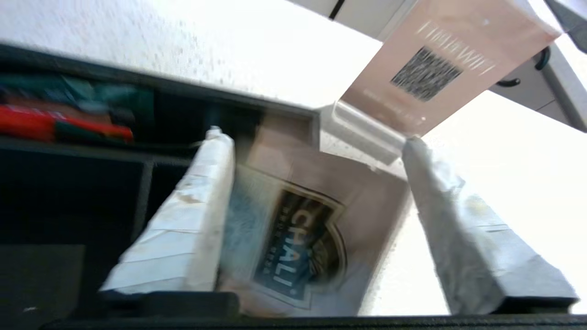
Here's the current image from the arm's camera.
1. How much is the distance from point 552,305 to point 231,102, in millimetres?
~135 millimetres
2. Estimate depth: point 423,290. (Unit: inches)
It's roughly 10 inches from the lens.
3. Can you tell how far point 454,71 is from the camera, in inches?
10 inches from the camera.
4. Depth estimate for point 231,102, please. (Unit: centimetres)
The depth is 15 centimetres.
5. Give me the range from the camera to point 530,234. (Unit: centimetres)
I'd estimate 35 centimetres.
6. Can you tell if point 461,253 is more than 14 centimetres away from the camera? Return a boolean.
False
